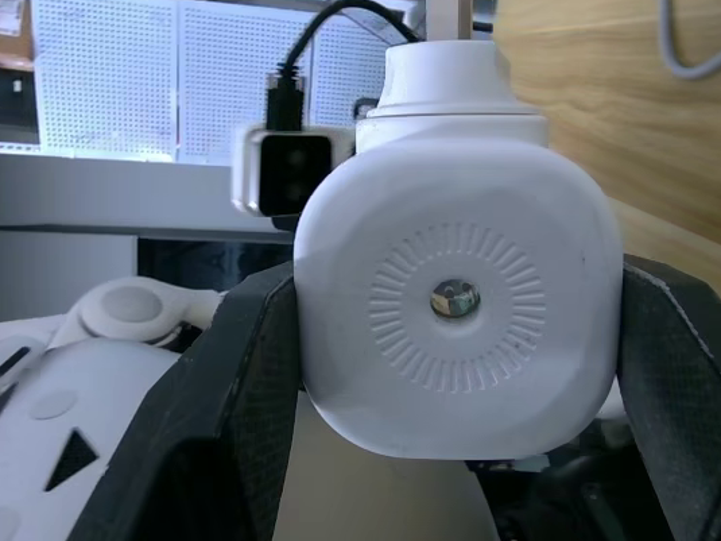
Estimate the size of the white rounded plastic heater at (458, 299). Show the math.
True size ~ 7.4 cm
Opposite edges: (458, 42), (458, 458)
Size in pixels = 458 - 42 = 416 px
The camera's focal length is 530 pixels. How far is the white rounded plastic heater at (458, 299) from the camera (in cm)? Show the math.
Distance = focal length * true size / size in pixels = 530 * 7.4 / 416 = 9.4 cm
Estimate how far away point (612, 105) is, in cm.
41.7
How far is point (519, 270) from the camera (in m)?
0.088
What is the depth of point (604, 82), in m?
0.430
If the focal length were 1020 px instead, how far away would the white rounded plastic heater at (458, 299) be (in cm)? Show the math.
Distance = focal length * true size / size in pixels = 1020 * 7.4 / 416 = 18.1 cm
